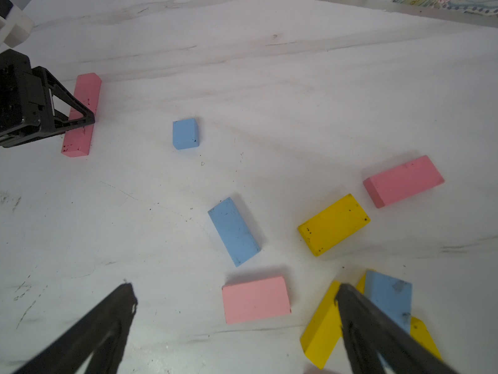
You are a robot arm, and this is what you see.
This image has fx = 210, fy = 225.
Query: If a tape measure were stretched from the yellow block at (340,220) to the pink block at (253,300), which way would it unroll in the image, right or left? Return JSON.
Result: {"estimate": "left"}
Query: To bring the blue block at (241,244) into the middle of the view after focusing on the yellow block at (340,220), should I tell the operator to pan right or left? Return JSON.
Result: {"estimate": "left"}
